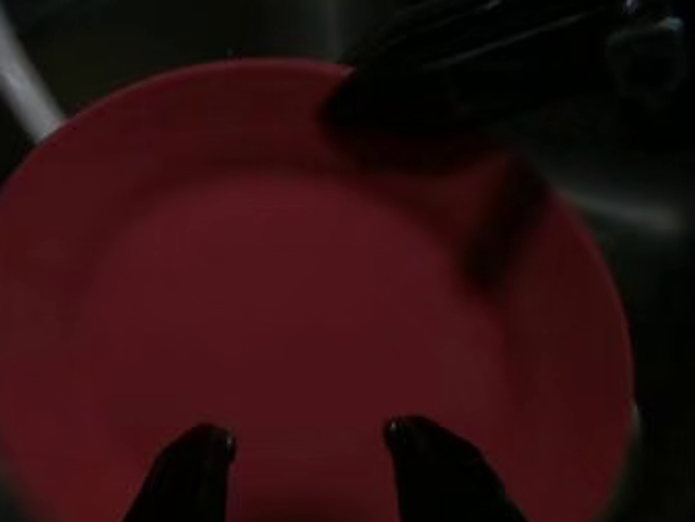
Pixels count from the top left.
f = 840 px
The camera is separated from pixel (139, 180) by 24.6 cm.
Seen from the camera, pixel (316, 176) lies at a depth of 24.3 cm.
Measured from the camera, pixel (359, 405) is 23.9 cm away.
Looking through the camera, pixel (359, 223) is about 24.5 cm away.
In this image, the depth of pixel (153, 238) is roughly 25.4 cm.
